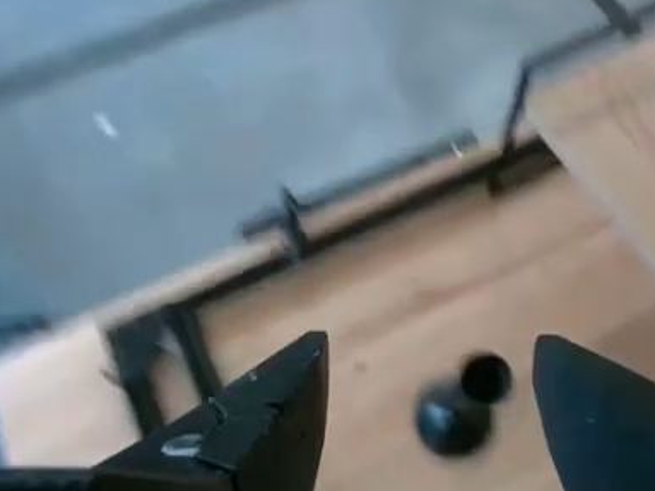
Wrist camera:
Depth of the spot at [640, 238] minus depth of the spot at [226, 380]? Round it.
-14 cm

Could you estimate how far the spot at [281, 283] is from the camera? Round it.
52 cm

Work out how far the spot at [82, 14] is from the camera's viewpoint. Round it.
187 cm

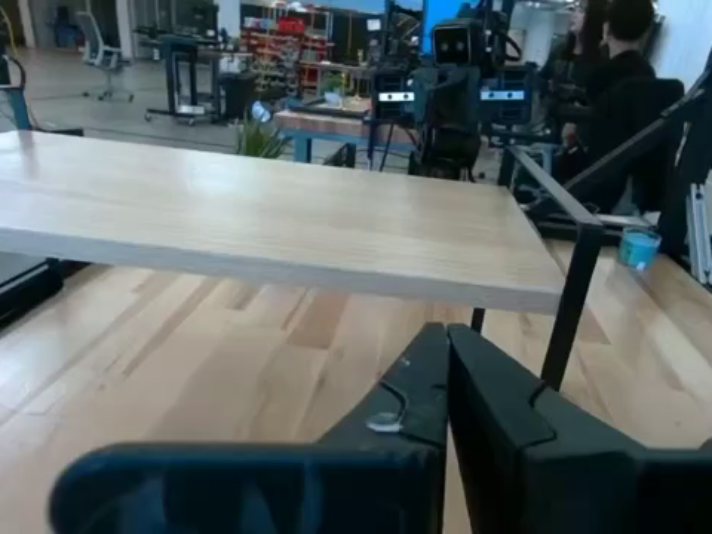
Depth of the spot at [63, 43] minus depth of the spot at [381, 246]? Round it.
391 cm

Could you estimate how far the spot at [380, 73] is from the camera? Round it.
59 cm

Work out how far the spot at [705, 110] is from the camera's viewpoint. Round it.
62 cm

